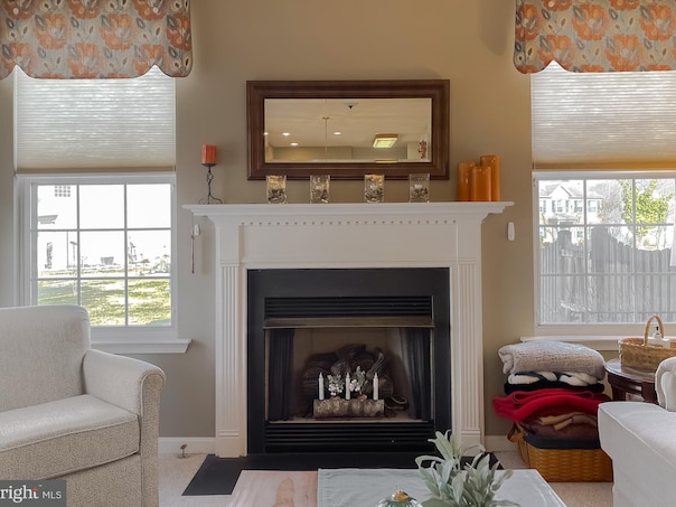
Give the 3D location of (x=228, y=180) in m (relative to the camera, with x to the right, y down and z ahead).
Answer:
(-0.63, -0.42, 3.06)

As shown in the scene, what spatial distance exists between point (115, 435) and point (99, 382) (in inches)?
15.5

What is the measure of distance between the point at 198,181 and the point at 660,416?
2.49 m

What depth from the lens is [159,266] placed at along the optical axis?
126 inches

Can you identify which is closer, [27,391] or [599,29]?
[27,391]

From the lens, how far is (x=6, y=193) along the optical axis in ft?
10.2

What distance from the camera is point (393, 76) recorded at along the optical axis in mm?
3042

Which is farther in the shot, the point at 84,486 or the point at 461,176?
the point at 461,176

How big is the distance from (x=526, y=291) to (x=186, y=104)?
7.31 ft

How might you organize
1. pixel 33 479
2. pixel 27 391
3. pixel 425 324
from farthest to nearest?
1. pixel 425 324
2. pixel 27 391
3. pixel 33 479

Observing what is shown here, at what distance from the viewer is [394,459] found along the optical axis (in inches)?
111

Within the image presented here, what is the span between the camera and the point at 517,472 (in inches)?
67.7

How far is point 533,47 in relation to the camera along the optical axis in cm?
297

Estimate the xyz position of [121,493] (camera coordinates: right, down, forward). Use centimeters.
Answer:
(-86, 95, 211)

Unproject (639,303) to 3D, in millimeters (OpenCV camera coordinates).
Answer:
(1786, 298, 3139)

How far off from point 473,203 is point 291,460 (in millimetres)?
1671

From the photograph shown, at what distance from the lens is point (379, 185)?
297 cm

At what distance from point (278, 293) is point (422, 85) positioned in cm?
142

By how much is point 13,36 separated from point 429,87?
2.37 meters

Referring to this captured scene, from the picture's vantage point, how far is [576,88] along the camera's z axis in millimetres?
3074

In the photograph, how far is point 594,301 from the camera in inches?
124

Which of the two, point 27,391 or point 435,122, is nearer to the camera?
point 27,391

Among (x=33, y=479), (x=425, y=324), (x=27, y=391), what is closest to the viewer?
(x=33, y=479)
